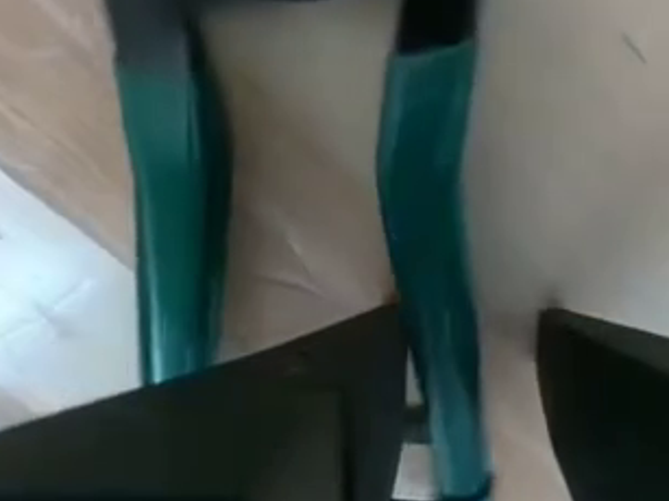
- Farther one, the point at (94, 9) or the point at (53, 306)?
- The point at (53, 306)
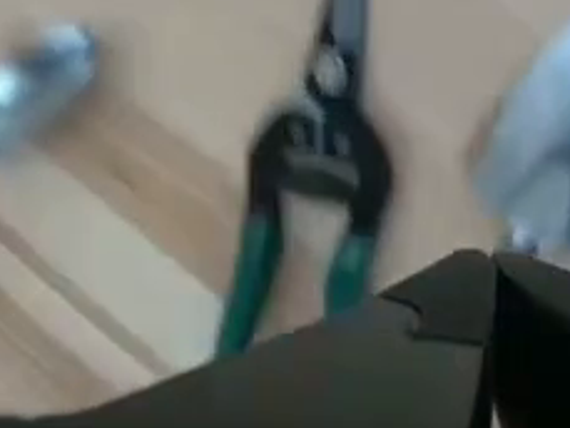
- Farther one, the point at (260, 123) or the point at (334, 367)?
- The point at (260, 123)
